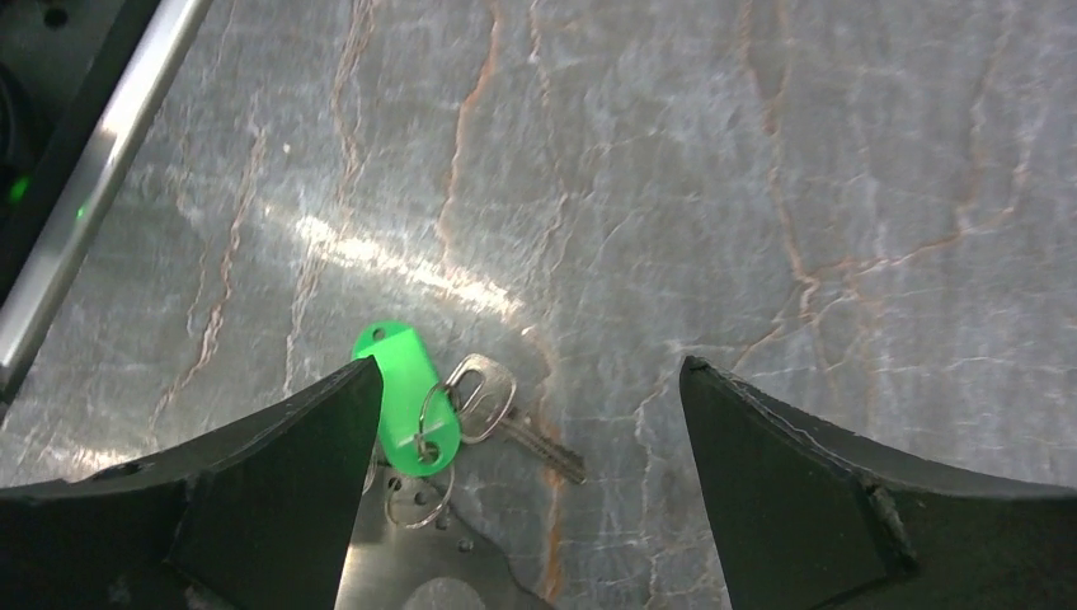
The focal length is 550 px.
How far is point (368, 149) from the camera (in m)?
0.176
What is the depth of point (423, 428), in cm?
15.8
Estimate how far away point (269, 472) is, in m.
0.088
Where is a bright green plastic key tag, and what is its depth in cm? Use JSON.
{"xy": [390, 342], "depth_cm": 16.4}
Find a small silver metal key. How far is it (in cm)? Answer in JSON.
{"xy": [488, 413], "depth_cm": 17.1}
